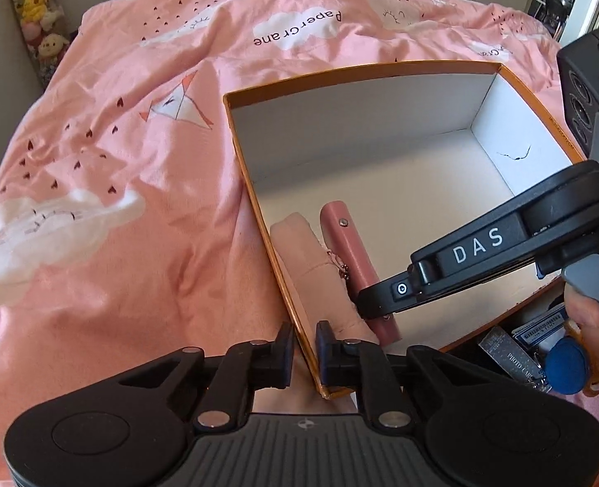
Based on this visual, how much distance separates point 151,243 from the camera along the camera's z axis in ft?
0.757

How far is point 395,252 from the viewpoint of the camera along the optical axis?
280 millimetres

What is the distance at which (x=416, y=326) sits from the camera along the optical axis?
245mm

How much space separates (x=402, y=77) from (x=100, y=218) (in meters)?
0.299

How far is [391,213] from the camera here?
30.2cm

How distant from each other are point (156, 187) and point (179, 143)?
0.062 metres

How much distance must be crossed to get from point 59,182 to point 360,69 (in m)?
0.354

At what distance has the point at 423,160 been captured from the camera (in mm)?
340

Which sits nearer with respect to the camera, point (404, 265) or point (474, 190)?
point (404, 265)

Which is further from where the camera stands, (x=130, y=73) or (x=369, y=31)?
(x=369, y=31)

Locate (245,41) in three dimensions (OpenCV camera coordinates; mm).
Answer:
(-99, -365, 463)

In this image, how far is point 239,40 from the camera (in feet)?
1.522

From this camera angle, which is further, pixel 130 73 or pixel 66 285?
pixel 130 73

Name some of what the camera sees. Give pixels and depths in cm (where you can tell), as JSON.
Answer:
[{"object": "bed", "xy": [118, 186], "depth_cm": 29.3}, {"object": "blue tag", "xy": [568, 370]}]

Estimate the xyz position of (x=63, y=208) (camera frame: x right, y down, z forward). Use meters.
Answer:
(-0.227, -0.036, 0.231)

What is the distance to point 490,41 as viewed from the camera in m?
0.622

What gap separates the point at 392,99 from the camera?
276 millimetres

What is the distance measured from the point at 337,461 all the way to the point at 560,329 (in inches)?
9.32
